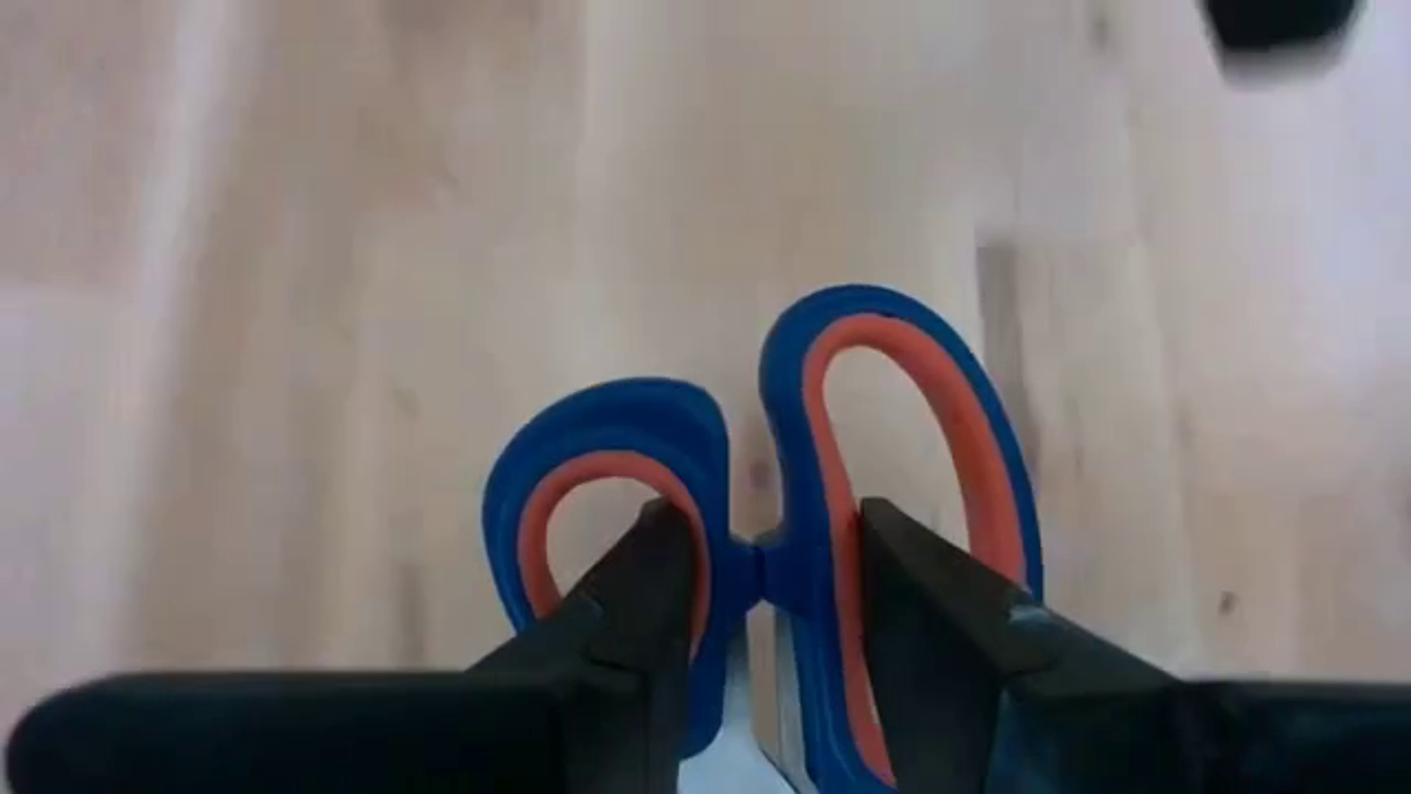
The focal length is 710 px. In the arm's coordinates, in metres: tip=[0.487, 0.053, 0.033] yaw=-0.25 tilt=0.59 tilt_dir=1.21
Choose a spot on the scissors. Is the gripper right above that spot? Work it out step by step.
Scissors: pixel (633, 428)
Where the gripper would land: (767, 518)
Error right in the picture ~ -0.020 m
Error up in the picture ~ 0.011 m
Picture right, in the arm's axes = (cos(yaw), sin(yaw)) = (cos(-0.25), sin(-0.25)) = (0.969, -0.247)
Picture up, in the arm's axes = (-sin(yaw), cos(yaw)) = (0.247, 0.969)
Move = error right * picture right + error up * picture up = -0.020 * (0.969, -0.247) + 0.011 * (0.247, 0.969) = (-0.017, 0.016) m
New position = tip + move = (0.487, 0.053) + (-0.017, 0.016) = (0.470, 0.069) m
Distance to move = sqrt((-0.017)**2 + 0.016**2) = 0.023 m
Lined up (within 0.02 m)? 0.023 >= 0.02, so no
